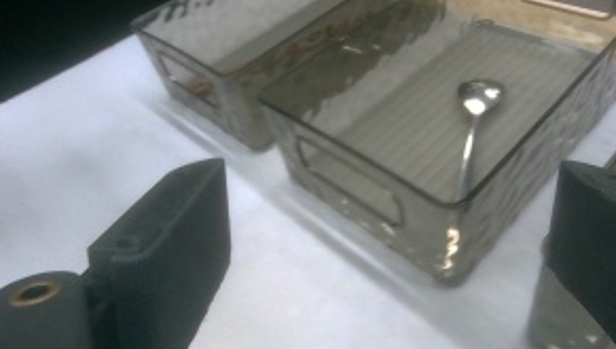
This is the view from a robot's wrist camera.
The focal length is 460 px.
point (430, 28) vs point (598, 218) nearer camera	Point (598, 218).
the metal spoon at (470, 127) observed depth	33.6 cm.
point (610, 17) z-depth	33.8 cm.
